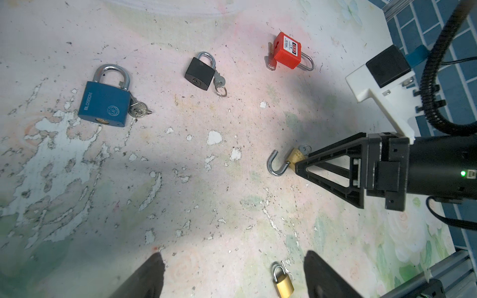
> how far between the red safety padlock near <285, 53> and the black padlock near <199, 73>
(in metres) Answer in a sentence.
The straight-line distance between the red safety padlock near <285, 53> and the black padlock near <199, 73> is 0.162 metres.
